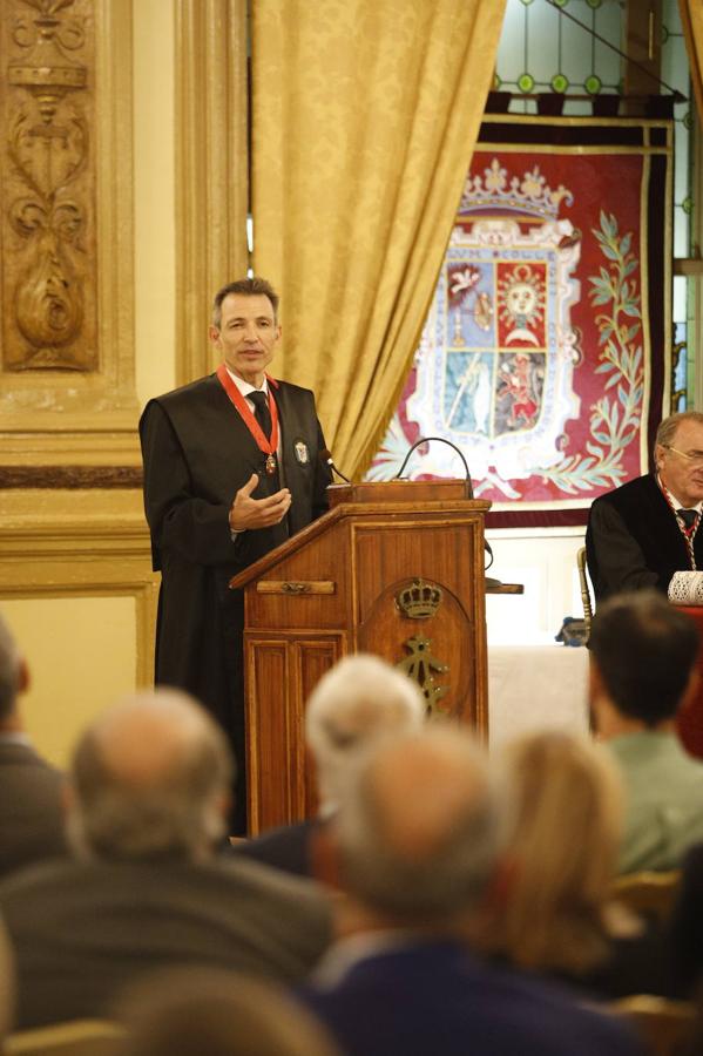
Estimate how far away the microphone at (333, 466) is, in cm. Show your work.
Opposite edges: (323, 447), (349, 485)
Physical size parallel to the image plane: about 13.8 cm
Apparent size = sqrt((349 - 323)^2 + (485 - 447)^2) = 46 px
Focal length: about 2820 px
Depth = focal length * physical size / apparent size = 2820 * 13.8 / 46 = 846.0 cm
